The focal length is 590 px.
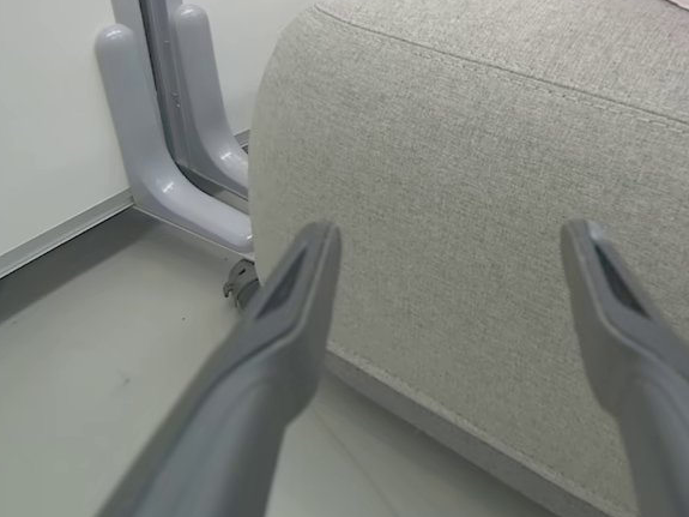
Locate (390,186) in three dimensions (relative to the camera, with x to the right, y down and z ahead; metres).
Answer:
(0.024, -0.037, 0.307)

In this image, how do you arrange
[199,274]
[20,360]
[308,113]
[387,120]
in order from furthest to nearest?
[199,274] → [20,360] → [308,113] → [387,120]

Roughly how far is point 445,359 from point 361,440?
19.3 centimetres

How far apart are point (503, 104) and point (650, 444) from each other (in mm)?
218

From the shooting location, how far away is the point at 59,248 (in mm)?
701

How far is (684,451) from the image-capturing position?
0.059 m

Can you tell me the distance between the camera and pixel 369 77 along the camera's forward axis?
0.994 ft

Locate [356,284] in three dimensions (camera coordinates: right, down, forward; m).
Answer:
(0.009, 0.016, 0.364)

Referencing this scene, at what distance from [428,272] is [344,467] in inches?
9.42

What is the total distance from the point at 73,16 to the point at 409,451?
1.494 ft

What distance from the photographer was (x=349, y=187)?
0.329 meters

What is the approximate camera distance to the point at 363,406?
532 millimetres

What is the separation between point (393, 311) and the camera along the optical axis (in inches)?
13.86

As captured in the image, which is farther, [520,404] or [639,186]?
[520,404]

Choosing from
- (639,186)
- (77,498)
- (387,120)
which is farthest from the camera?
(77,498)

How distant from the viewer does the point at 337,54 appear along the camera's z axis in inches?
12.59

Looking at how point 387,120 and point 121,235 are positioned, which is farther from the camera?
point 121,235

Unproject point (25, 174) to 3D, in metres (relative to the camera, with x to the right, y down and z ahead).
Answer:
(-0.266, -0.073, 0.552)

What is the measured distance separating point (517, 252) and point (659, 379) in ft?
0.693

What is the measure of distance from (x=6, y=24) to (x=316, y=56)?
0.960ft

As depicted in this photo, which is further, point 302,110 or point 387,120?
point 302,110

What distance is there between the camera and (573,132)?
0.240 m

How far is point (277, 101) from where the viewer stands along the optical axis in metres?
0.359
